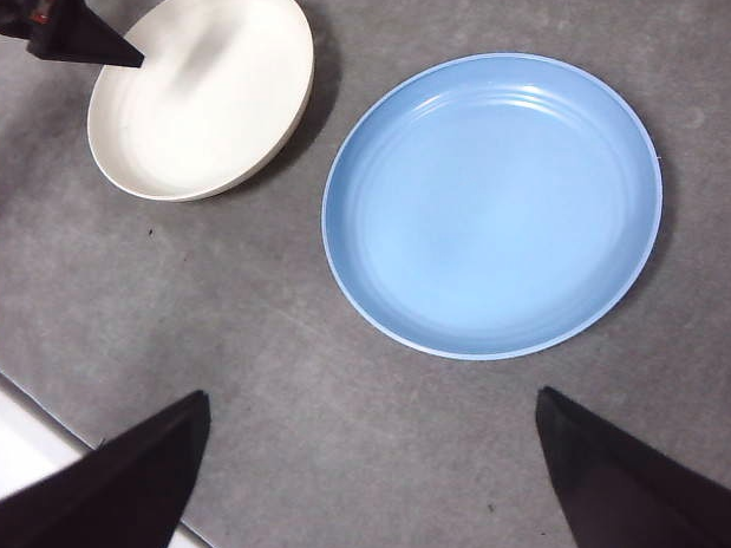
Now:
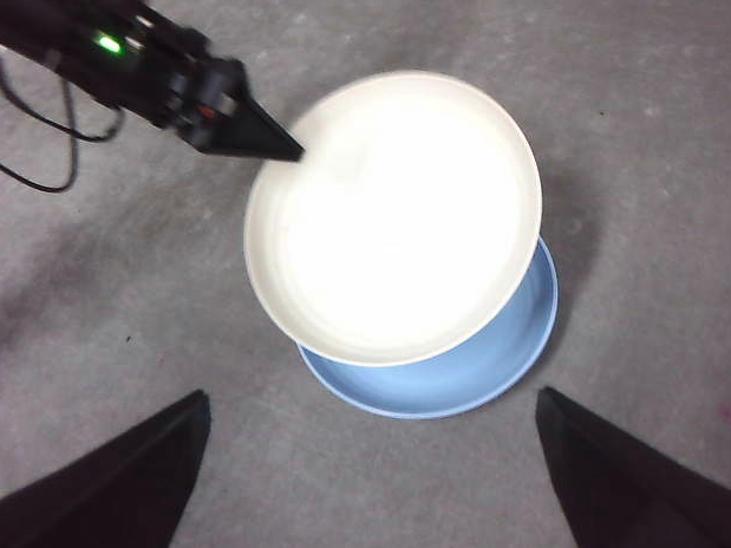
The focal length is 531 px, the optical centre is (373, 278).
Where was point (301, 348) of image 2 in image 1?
[330, 261]
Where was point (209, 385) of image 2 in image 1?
[234, 293]
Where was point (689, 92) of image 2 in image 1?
out of view
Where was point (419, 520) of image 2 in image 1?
[456, 468]
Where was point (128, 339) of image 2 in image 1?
[150, 233]
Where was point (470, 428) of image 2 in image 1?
[526, 371]
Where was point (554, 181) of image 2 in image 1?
[677, 54]
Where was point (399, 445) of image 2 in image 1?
[440, 382]
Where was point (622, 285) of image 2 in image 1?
out of view
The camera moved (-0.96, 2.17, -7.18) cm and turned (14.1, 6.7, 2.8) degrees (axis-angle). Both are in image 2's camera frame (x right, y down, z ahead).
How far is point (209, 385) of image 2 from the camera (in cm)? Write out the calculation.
In image 1: (234, 293)
Lens distortion: small
Without the rotation = (234, 293) rotated by (-14.1, -6.7, -2.8) degrees = (162, 440)
Shift in y = 440 − 385 = 55 px
Pixels from centre = 440 − 278 = 162 px
Depth = (focal length × move down − pixels from centre × move ahead) / shift = (531 × 2.17 − 162 × (-7.18)) / 55 = (1152.27 − (-1163.16)) / 55 = 2315.43 / 55 = 42.1 cm
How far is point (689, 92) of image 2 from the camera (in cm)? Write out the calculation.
In image 1: out of view, so can't triangulate
Estimated depth ≈ 47.0 cm
